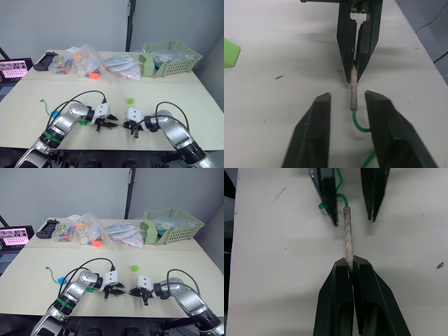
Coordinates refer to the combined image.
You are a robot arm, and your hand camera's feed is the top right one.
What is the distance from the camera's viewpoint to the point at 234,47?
0.500 ft

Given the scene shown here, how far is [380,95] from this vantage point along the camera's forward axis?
86 millimetres

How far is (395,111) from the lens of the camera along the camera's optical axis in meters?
0.071

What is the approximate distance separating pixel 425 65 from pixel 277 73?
156 mm

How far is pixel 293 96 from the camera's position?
0.410 feet

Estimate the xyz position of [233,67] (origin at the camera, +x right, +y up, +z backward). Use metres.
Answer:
(-0.112, 0.017, -0.149)

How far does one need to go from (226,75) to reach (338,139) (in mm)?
134

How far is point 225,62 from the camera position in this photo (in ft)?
0.456

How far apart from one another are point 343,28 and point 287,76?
72mm

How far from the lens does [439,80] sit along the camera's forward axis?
135 mm

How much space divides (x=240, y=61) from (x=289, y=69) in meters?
0.062

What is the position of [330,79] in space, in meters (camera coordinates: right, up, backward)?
(-0.006, 0.004, -0.131)

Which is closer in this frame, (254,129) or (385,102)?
(385,102)

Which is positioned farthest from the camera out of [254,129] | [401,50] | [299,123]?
[401,50]

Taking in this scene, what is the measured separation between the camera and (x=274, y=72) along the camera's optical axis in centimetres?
14.2

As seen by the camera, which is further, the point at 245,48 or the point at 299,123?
the point at 245,48

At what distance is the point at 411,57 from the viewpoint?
15.1 cm

